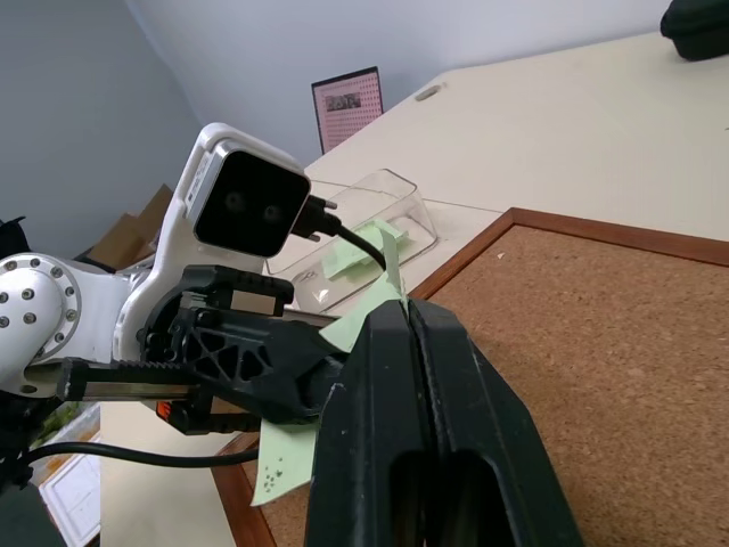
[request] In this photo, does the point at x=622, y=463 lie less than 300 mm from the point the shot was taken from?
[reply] yes
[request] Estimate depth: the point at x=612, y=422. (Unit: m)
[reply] Around 0.188 m.
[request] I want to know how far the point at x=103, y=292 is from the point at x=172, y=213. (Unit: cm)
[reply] About 7.0 cm apart.
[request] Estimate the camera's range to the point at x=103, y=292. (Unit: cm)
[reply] 21.4 cm from the camera.
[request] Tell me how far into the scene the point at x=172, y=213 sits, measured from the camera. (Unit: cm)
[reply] The point at x=172, y=213 sits about 17.6 cm away.
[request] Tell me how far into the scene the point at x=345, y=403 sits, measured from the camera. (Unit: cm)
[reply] Close to 6.4 cm.
